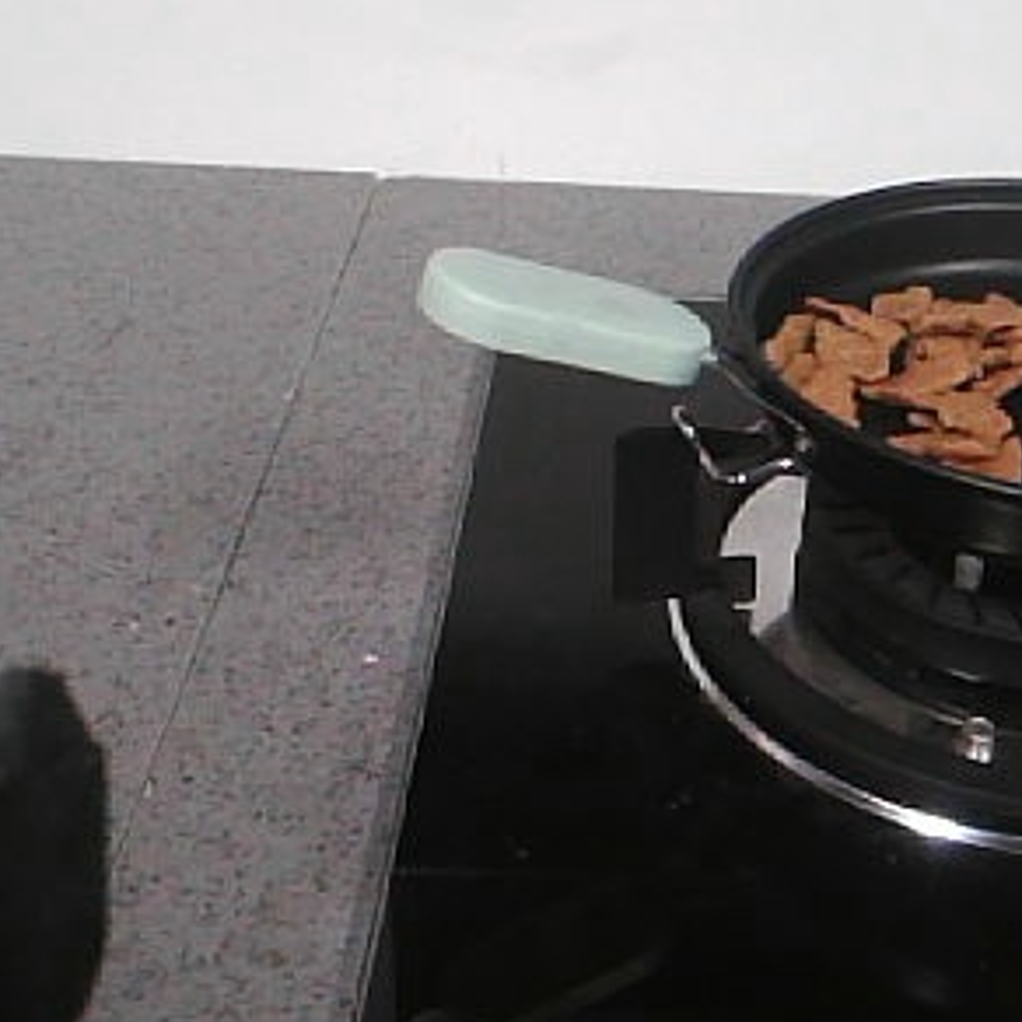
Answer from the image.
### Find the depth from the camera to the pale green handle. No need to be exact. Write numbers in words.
three hundred forty-seven millimetres

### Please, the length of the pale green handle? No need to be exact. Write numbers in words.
sixty-three millimetres

